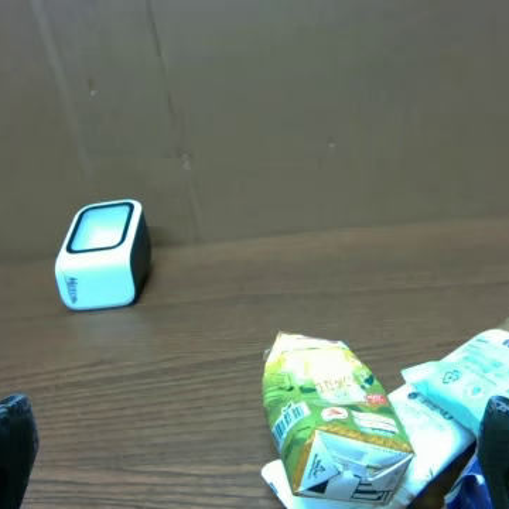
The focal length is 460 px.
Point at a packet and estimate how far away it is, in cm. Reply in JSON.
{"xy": [341, 443], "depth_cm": 22.8}
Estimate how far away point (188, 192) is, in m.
0.634
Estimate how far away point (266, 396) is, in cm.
30.4
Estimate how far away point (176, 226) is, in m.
0.659
